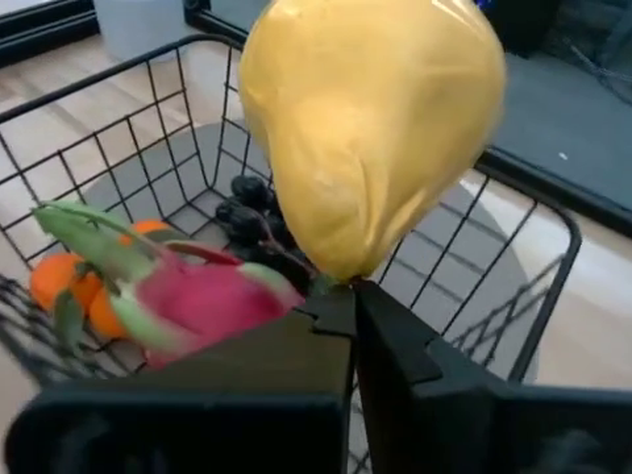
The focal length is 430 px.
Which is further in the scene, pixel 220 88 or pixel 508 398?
pixel 220 88

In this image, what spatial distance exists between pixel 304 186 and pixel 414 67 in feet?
0.140

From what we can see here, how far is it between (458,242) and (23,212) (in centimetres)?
37.4

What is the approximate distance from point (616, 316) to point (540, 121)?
1.898m

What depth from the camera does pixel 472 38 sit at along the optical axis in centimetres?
11.7

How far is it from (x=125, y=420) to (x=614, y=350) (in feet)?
1.274

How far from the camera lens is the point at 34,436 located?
3.5 cm

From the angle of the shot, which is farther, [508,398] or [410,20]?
[410,20]

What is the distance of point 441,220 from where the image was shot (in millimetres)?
397

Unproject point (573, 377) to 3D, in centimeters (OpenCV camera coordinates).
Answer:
(18.5, 10.1, 30.9)

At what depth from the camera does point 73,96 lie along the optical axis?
0.457 meters

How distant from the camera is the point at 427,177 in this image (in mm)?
116

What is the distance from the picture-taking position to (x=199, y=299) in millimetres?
187

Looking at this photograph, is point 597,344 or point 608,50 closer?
point 597,344

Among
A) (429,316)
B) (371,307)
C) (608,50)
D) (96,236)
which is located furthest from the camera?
(608,50)

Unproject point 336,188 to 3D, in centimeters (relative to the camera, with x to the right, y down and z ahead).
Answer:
(0.5, -1.2, 10.9)

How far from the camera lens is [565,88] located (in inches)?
86.85

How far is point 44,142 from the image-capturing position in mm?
403

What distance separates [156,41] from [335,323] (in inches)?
23.00

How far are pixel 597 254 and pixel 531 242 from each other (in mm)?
61

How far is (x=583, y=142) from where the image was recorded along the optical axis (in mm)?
1886

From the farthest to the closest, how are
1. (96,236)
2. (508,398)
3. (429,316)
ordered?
(429,316) → (96,236) → (508,398)

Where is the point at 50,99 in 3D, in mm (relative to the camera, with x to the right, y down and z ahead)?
(-151, -78, 235)
